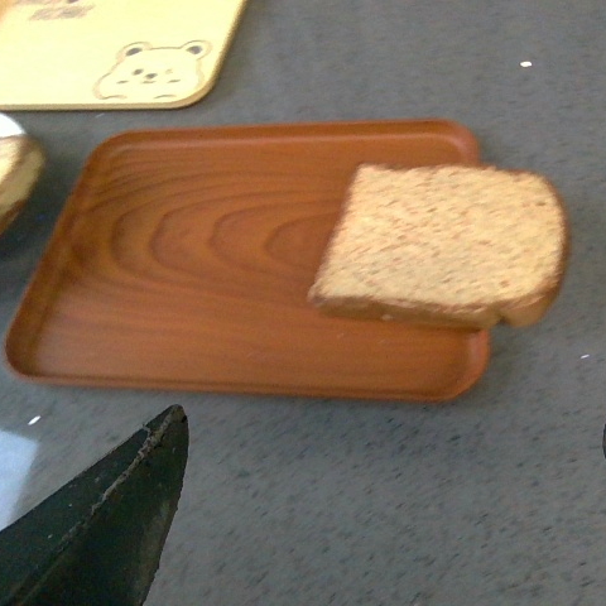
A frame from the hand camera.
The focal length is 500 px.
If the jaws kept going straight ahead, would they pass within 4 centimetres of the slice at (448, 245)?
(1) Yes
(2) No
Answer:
2
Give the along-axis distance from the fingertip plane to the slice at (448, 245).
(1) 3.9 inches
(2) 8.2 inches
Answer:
2
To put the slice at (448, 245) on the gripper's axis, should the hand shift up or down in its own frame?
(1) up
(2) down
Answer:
2
